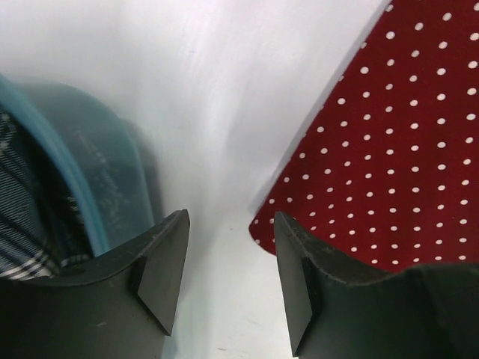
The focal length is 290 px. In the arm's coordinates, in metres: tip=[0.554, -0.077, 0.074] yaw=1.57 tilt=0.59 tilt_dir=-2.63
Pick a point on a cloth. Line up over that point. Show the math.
Cloth: at (379, 179)
Going straight down, the gripper lands at: (255, 182)
Offset right in the image ≈ 0.074 m
Offset up in the image ≈ 0.010 m
Image right, in the arm's axes = (cos(yaw), sin(yaw)) = (cos(1.57), sin(1.57)) = (0.001, 1.000)
Image up, in the arm's axes = (-sin(yaw), cos(yaw)) = (-1.000, 0.001)
Move = offset right × image right + offset up × image up = 0.074 × (0.001, 1.000) + 0.010 × (-1.000, 0.001) = (-0.010, 0.074) m
Target = tip + move = (0.554, -0.077) + (-0.010, 0.074) = (0.544, -0.003) m
Length of the move = √((-0.010)² + 0.074²) = 0.075 m
Lined up before moving (within 0.02 m)? 0.075 ≥ 0.02, so no
